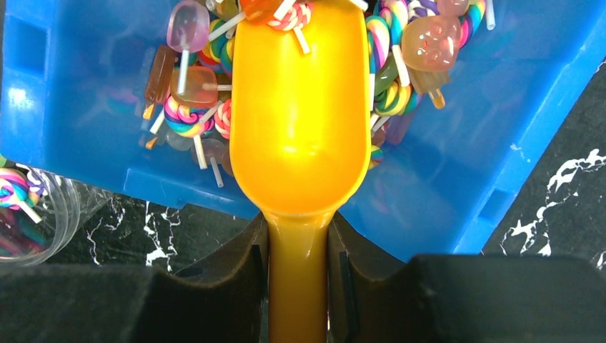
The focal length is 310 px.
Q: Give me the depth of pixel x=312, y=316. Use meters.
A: 0.114 meters
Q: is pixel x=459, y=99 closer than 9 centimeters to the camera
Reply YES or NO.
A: NO
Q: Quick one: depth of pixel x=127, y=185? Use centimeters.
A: 14.7 centimeters
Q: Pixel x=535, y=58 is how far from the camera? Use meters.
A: 0.095 meters
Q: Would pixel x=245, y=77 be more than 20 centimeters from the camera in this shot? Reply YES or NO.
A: NO
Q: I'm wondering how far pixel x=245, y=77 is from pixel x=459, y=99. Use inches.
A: 3.6 inches
